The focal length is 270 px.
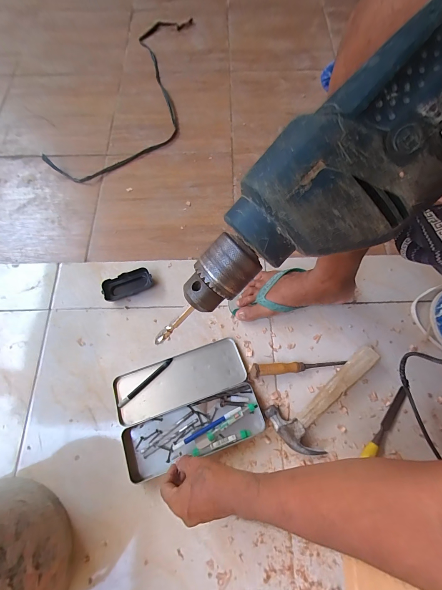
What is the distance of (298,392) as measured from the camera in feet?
1.821

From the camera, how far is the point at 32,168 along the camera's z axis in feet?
2.757

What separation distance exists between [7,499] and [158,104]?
111.8 cm

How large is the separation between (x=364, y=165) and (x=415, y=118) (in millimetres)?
28

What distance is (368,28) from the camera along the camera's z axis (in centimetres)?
20.2

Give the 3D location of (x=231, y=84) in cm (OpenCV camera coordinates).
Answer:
(3.7, -73.8, 95.1)

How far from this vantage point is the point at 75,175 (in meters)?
0.857

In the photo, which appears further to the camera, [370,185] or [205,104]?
[205,104]

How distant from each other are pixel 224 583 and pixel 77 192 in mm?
961

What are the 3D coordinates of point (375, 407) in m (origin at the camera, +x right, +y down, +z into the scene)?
(0.309, 0.224, 0.542)

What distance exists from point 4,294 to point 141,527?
579mm

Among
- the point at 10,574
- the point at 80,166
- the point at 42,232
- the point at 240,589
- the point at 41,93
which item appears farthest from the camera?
the point at 41,93

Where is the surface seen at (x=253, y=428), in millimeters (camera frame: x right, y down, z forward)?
(63, 258, 525)

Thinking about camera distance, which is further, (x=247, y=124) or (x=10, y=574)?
(x=247, y=124)

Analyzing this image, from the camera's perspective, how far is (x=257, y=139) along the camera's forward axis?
33.73 inches

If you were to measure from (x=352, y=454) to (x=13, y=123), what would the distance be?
1.371 m

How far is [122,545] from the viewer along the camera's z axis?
1.527 ft

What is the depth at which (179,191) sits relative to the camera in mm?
793

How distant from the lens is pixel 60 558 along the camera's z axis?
0.426m

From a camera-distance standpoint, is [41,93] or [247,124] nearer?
[247,124]

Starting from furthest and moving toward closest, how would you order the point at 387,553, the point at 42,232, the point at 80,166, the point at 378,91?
the point at 80,166 > the point at 42,232 > the point at 387,553 > the point at 378,91

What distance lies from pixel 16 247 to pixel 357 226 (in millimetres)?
876

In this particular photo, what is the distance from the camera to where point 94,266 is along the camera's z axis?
2.152 feet
